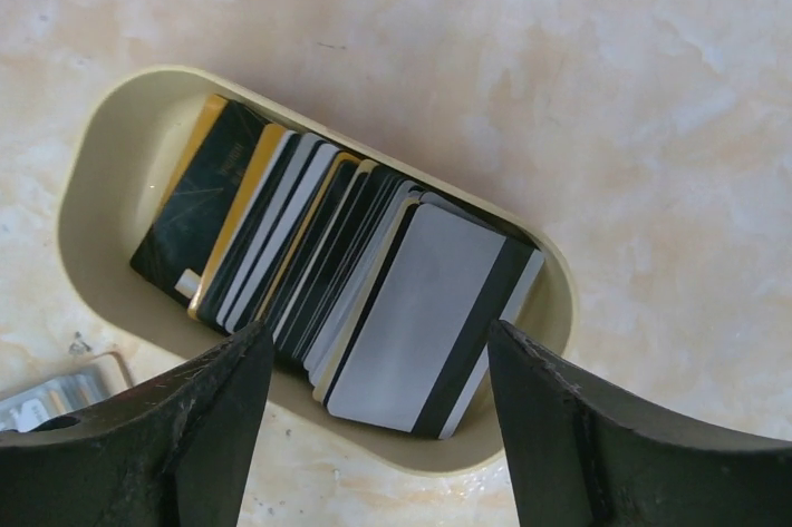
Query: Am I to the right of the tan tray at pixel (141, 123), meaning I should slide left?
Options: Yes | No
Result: Yes
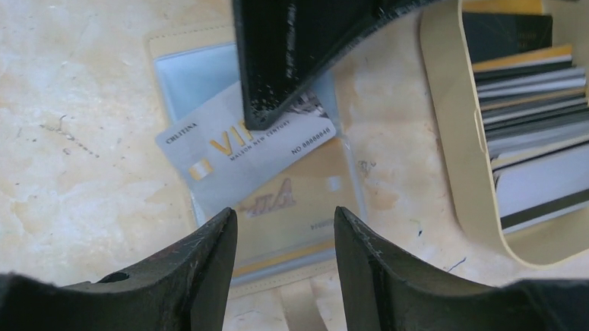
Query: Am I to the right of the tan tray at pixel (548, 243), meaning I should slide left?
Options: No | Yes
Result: No
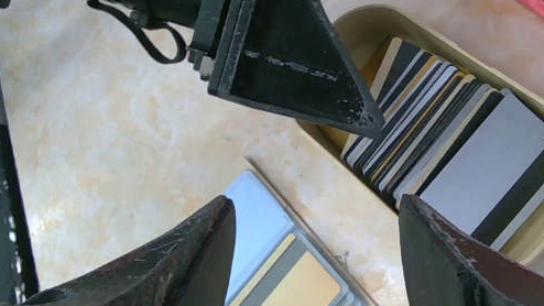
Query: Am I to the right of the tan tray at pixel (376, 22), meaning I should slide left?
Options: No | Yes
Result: No
